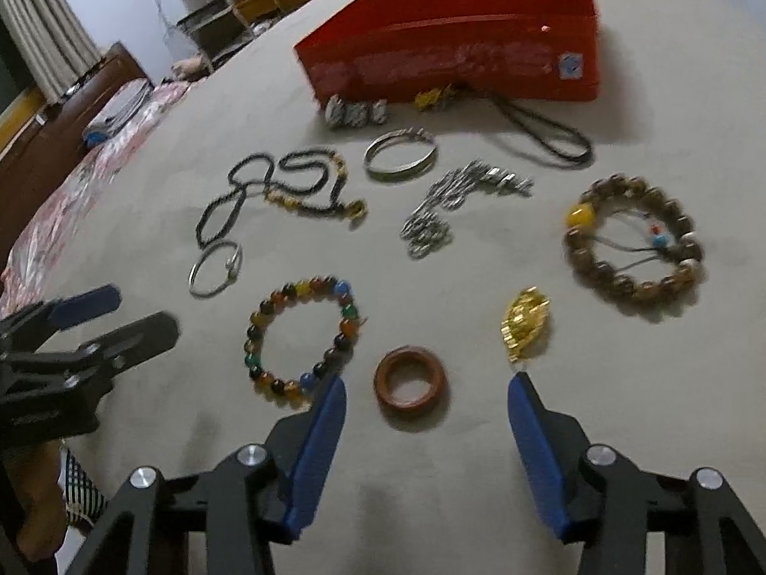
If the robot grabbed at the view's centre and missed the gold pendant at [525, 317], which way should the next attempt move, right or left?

right

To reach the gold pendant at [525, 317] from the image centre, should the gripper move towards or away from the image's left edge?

away from

